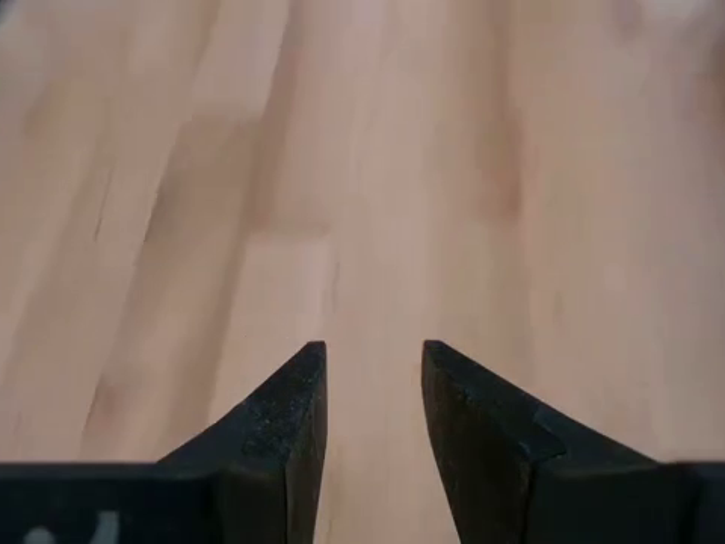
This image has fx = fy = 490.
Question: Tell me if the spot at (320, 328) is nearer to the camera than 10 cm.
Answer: No

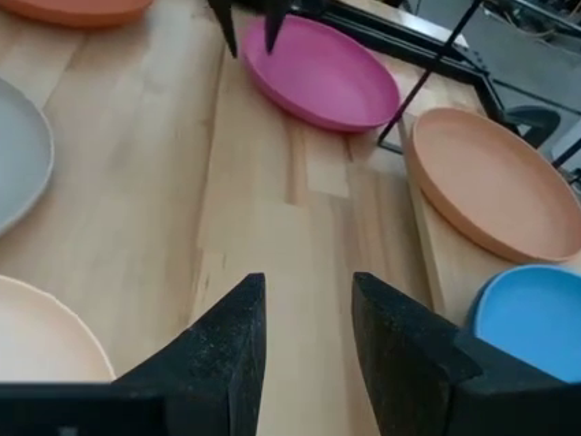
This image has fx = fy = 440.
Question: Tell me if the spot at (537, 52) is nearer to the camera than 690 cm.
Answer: Yes

